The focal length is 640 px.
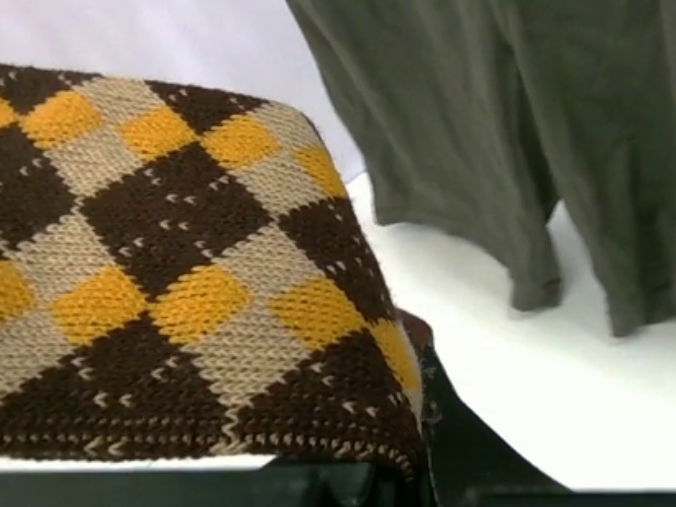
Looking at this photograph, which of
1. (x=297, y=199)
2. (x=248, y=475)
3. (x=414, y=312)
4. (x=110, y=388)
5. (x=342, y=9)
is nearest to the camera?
(x=248, y=475)

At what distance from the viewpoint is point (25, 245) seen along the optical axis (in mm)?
98

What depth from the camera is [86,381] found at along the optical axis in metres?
0.084

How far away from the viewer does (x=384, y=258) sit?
60.7 cm

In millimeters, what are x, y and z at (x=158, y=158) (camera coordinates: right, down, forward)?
(-30, -16, 110)

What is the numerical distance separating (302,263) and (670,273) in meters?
0.359

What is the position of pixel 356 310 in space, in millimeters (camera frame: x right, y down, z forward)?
(3, 8, 94)

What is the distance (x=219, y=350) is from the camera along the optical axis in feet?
0.285

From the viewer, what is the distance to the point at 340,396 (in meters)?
0.084

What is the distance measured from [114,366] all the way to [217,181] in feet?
0.116

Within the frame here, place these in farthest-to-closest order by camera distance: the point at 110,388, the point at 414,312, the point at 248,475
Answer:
1. the point at 414,312
2. the point at 110,388
3. the point at 248,475

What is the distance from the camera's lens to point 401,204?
0.575m

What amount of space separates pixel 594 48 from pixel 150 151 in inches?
11.45

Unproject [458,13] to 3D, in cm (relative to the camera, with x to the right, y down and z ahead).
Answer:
(6.7, -13.1, 35.1)

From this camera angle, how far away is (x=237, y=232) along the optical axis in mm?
101

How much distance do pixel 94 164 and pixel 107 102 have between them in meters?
0.015

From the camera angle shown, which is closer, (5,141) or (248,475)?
(248,475)

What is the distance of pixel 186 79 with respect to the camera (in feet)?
2.160

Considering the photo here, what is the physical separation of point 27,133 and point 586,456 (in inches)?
14.24

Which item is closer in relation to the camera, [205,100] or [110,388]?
[110,388]

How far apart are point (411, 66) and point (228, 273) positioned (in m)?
0.368

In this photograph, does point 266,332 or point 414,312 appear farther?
point 414,312

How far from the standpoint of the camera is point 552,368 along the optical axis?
0.431 meters
